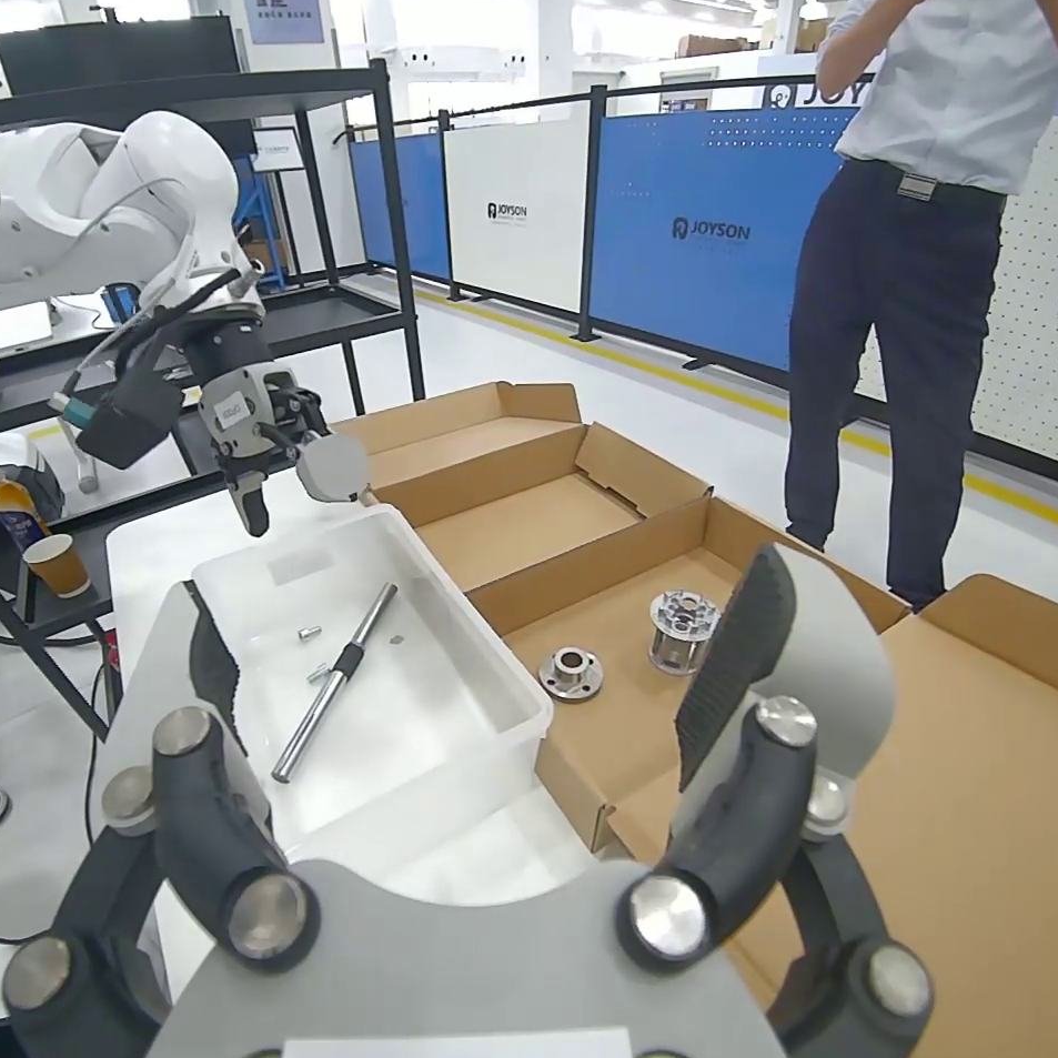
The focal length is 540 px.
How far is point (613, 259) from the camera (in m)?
2.591
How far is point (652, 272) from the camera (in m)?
2.443
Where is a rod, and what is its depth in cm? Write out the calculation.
Location: (348, 663)
Endpoints: (277, 780), (394, 584)
Size in the image = sqrt((394 - 277)^2 + (780 - 584)^2) = 228 px
Real size: about 20.6 cm
Distance from the camera = focal length * real size / size in the image = 540 * 20.6 / 228 = 48.8 cm
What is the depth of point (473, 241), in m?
3.337
